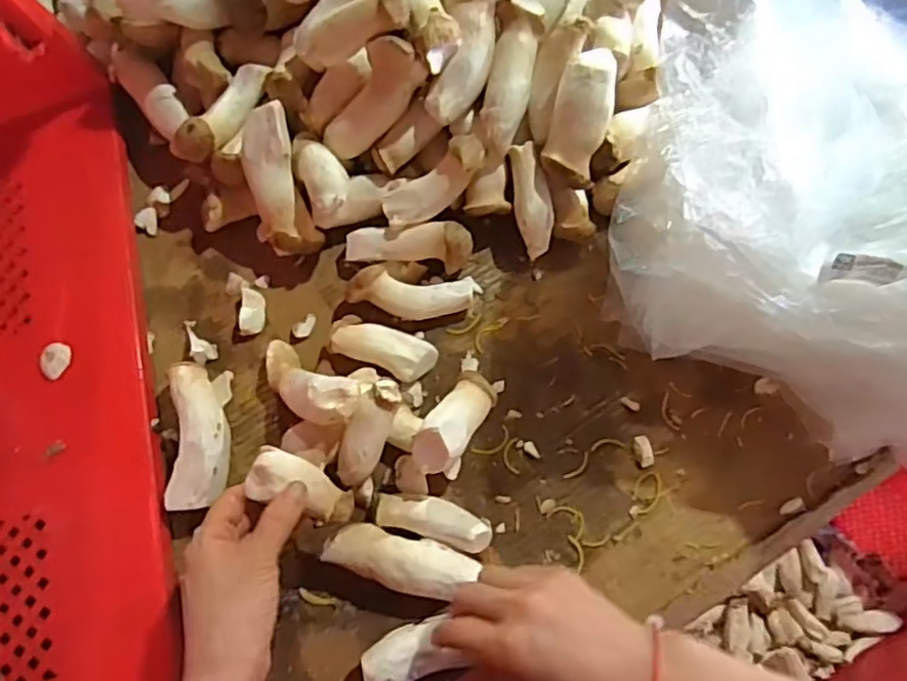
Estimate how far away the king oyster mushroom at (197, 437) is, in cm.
51.5
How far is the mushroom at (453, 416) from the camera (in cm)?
49.6
